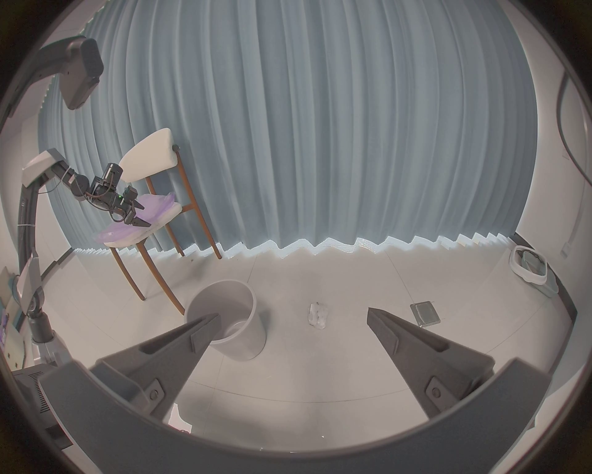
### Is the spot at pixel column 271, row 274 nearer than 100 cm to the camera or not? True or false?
true

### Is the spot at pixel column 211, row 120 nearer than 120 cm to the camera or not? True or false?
true

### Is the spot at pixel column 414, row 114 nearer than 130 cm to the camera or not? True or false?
true

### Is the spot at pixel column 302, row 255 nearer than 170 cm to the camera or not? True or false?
true

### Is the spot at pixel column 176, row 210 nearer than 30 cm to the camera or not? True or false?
false

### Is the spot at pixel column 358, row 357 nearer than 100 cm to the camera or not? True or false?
true

